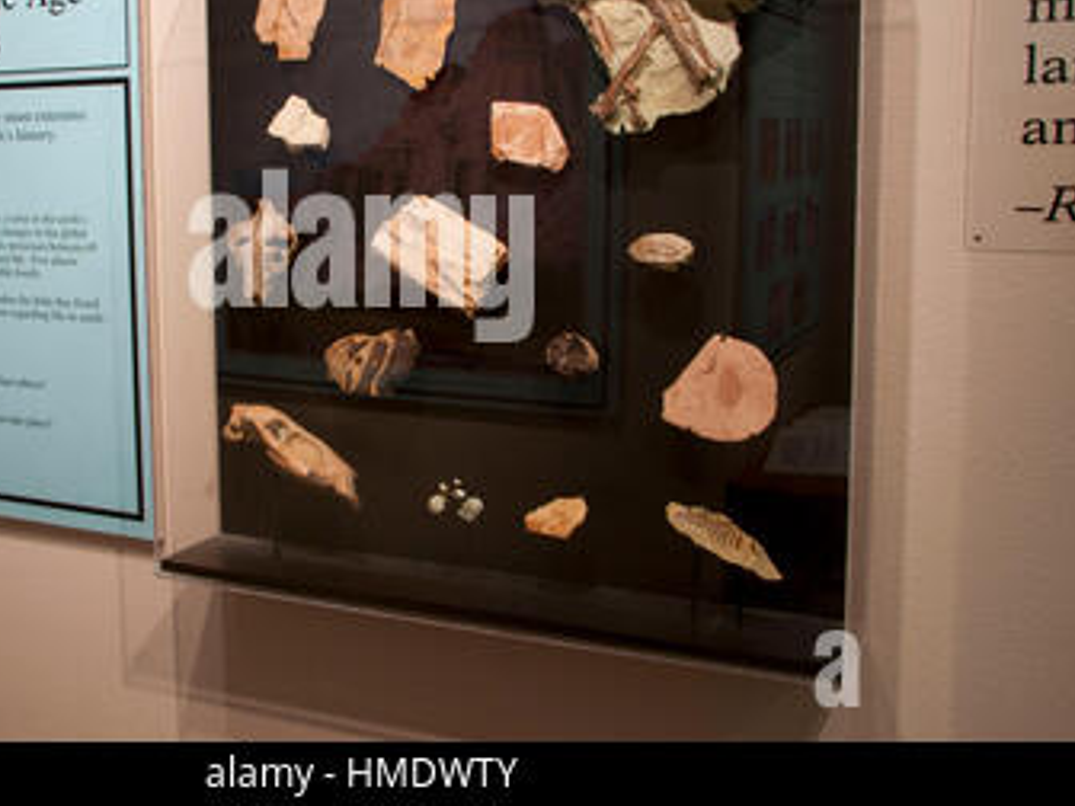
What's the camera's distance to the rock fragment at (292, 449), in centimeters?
Somewhere near 237.3 cm.

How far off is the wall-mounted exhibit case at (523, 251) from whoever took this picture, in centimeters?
I'd estimate 221.4 cm.

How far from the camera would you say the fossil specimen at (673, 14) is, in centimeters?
That's 209.9 cm.

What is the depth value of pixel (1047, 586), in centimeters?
The depth is 209.8 cm.

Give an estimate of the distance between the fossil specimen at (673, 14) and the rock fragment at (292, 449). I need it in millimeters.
My estimate is 870 mm.

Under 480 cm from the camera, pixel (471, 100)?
yes

